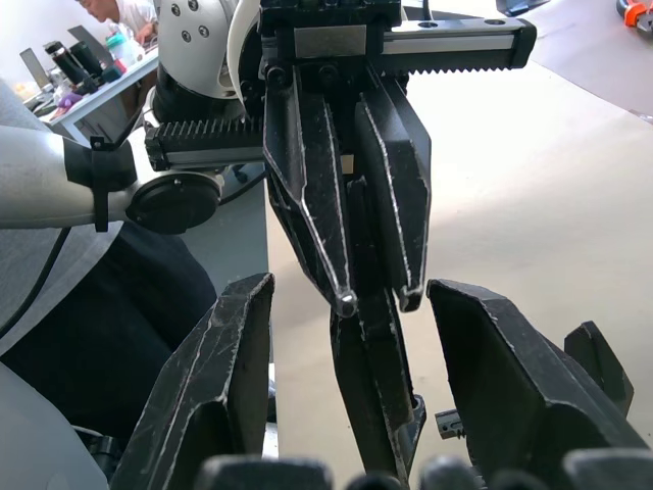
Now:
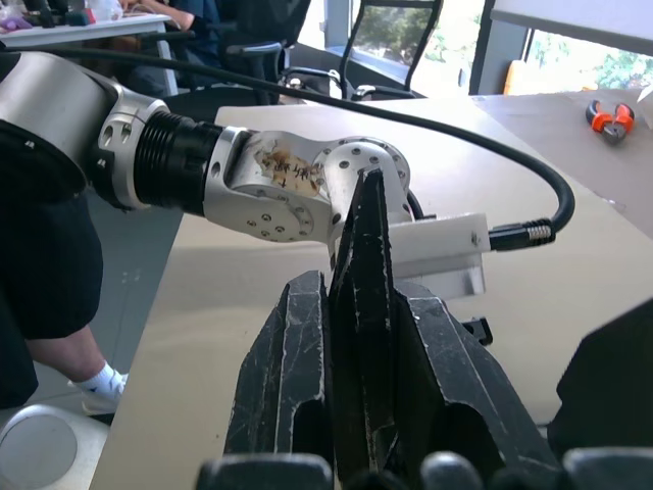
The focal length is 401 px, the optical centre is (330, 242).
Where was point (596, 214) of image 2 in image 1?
[633, 139]
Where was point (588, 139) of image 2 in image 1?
[623, 40]
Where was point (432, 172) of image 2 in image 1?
[462, 141]
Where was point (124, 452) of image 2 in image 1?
[289, 451]
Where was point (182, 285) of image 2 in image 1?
[285, 316]
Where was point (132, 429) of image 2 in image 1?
[288, 434]
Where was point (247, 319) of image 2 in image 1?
hidden
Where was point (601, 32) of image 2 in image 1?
out of view
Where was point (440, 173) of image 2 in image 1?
[470, 140]
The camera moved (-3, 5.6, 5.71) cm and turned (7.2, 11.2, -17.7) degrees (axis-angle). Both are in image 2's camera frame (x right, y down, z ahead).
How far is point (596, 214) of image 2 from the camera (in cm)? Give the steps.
In image 1: (633, 139)
Lens distortion: small
With the camera's turn undone = (633, 139) rotated by (-7.2, -11.2, 17.7) degrees = (530, 272)
Shift in x = 530 - 596 = -66 px
Pixels from centre = 530 - 330 = 200 px
Depth = (focal length × move right - pixels from centre × move ahead) / shift = (401 × (-3) - 200 × 5.71) / (-66) = (-1203 - 1142) / (-66) = -2345 / (-66) = 35.5 cm
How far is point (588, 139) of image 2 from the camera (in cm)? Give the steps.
In image 1: (623, 40)
Lens distortion: small
With the camera's turn undone = (623, 40) rotated by (-7.2, -11.2, 17.7) degrees = (541, 189)
Shift in y = 189 - 139 = 50 px
Pixels from centre = 189 - 242 = -53 px
Depth = (focal length × move down - pixels from centre × move ahead) / shift = (401 × 5.6 - (-53) × 5.71) / 50 = (2245.6 - (-302.63)) / 50 = 2548.23 / 50 = 51.0 cm
